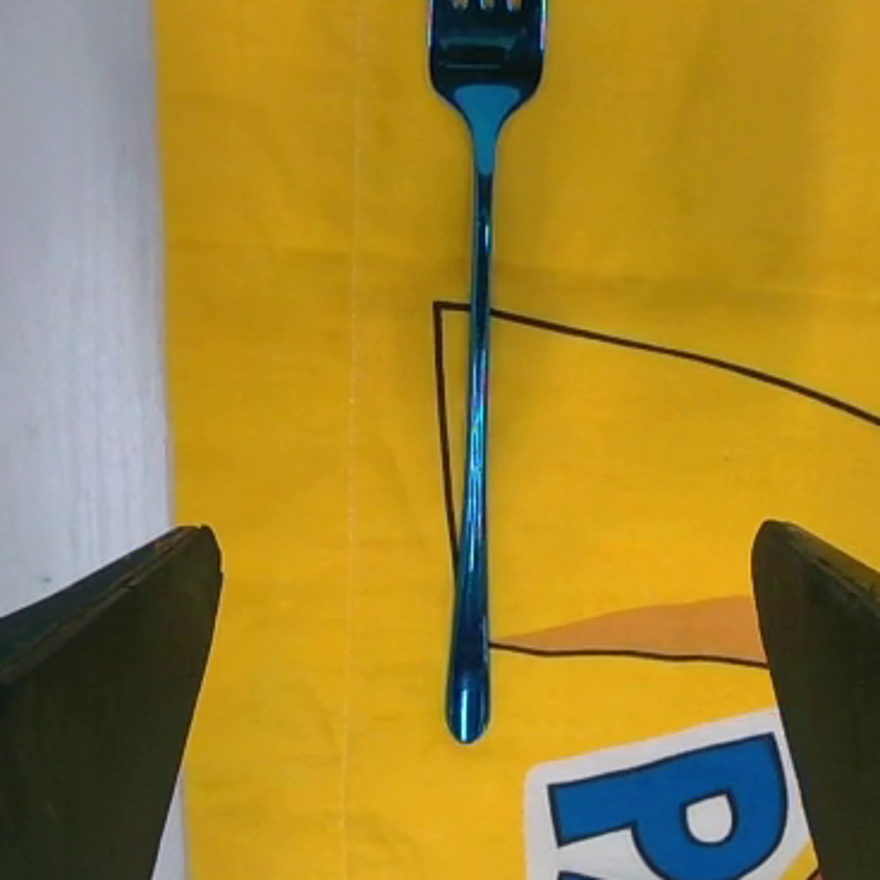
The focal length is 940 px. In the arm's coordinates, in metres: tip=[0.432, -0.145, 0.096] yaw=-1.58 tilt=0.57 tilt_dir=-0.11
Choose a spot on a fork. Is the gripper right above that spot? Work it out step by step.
Fork: at (481, 41)
Where the gripper would land: (466, 417)
Gap right in the picture: about 0.004 m
Gap up in the picture: about 0.082 m
Picture right, in the arm's axes = (cos(yaw), sin(yaw)) = (cos(-1.58), sin(-1.58)) = (-0.009, -1.000)
Picture up, in the arm's axes = (-sin(yaw), cos(yaw)) = (1.000, -0.009)
Move = gap right * picture right + gap up * picture up = 0.004 * (-0.009, -1.000) + 0.082 * (1.000, -0.009) = (0.082, -0.005) m
Target = tip + move = (0.432, -0.145) + (0.082, -0.005) = (0.514, -0.150) m
Distance to move = sqrt(0.082^2 + (-0.005)^2) = 0.082 m
Lined up (within 0.02 m)? 0.082 >= 0.02, so no
